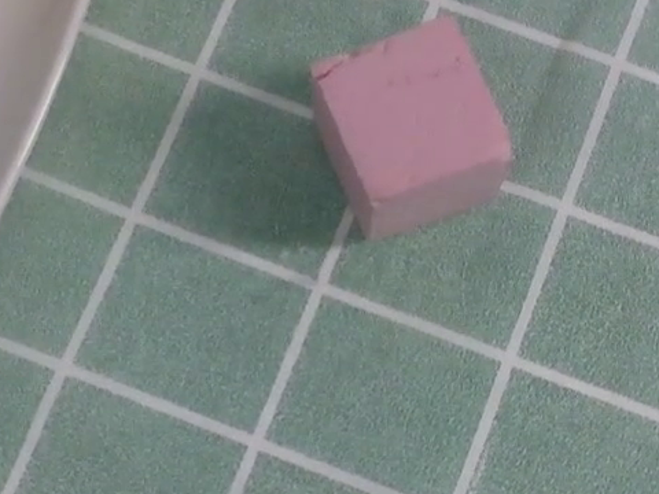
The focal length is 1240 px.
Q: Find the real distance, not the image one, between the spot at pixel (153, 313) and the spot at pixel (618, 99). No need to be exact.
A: 0.13 m
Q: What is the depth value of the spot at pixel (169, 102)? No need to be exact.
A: 0.32 m
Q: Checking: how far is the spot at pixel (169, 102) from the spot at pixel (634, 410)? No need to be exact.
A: 0.14 m
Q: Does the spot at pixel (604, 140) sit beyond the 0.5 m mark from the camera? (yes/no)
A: no
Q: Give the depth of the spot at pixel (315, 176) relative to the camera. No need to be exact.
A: 0.31 m
